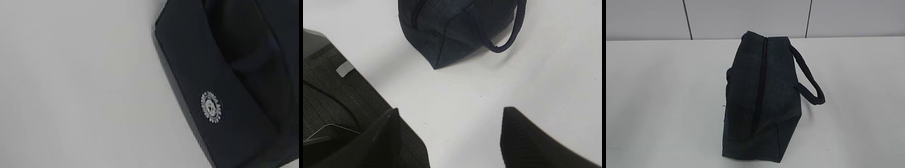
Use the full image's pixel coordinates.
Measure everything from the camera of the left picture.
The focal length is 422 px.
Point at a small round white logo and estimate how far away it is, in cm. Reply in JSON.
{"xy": [212, 105], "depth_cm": 41.9}
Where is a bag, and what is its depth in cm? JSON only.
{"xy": [274, 47], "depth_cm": 33.1}
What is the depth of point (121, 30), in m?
0.505
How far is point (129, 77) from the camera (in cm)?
47.9
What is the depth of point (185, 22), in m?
0.441
